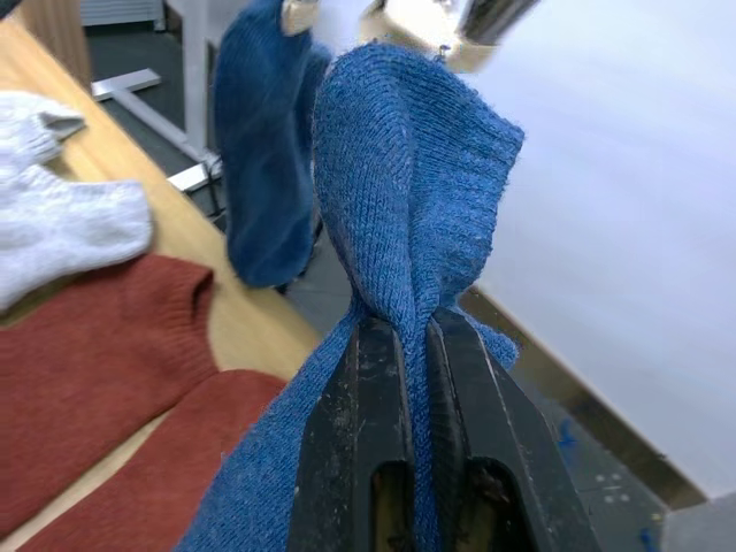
Input: how about the blue sock at <397, 196>, is it farther than 220 mm from the camera
Output: no
Input: What distance separates the surface at <24, 221> from the blue sock at <397, 196>? Answer in a sentence.
Output: As the crow flies, the surface at <24, 221> to the blue sock at <397, 196> is 259 mm.
Input: Which is further into the scene, the surface at <445, 334> or the surface at <64, 201>? Answer in a sentence.
Output: Between the surface at <445, 334> and the surface at <64, 201>, the greater distance from the camera belongs to the surface at <64, 201>.
Input: Checking: how far is the surface at <171, 422> from my camera right now? Answer in a sentence.
Output: From the lens, the surface at <171, 422> is about 226 mm away.
Input: Depth to the surface at <29, 53>, please. Answer in a sentence.
Output: The surface at <29, 53> has a depth from the camera of 359 mm.
Input: Which is further off, the surface at <24, 221> or the surface at <166, 200>? Answer in a sentence.
Output: Checking the surface at <24, 221> against the surface at <166, 200>, the farther from the camera turns out to be the surface at <166, 200>.
